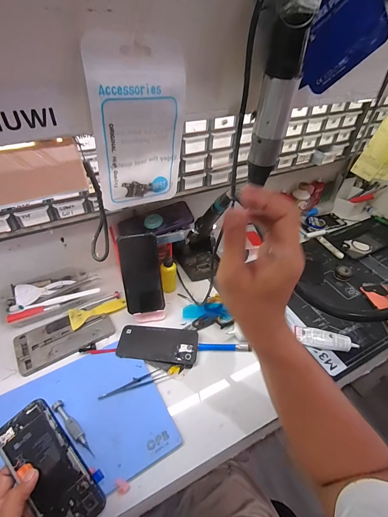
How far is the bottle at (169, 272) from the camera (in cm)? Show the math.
Edges: (167, 256), (169, 293)
Physical size parallel to the image plane ≈ 8.8 cm
Apparent size = √((169 − 167)² + (293 − 256)²) = 37 px
Focal length ≈ 280 px
Distance = focal length × physical size / apparent size = 280 × 8.8 / 37 = 66.6 cm
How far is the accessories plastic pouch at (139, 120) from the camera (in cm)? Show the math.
Edges: (121, 32), (147, 203)
Physical size parallel to the image plane ≈ 15.1 cm
Apparent size = √((147 − 121)² + (203 − 32)²) = 173 px
Distance = focal length × physical size / apparent size = 280 × 15.1 / 173 = 24.4 cm
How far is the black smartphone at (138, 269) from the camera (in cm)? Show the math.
Edges: (136, 235), (146, 312)
Physical size parallel to the image plane ≈ 16.1 cm
Apparent size = √((146 − 136)² + (312 − 235)²) = 78 px
Distance = focal length × physical size / apparent size = 280 × 16.1 / 78 = 57.8 cm
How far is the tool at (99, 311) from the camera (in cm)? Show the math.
Edges: (70, 323), (124, 299)
Physical size parallel to the image plane ≈ 13.1 cm
Apparent size = √((124 − 70)² + (323 − 299)²) = 59 px
Distance = focal length × physical size / apparent size = 280 × 13.1 / 59 = 62.2 cm
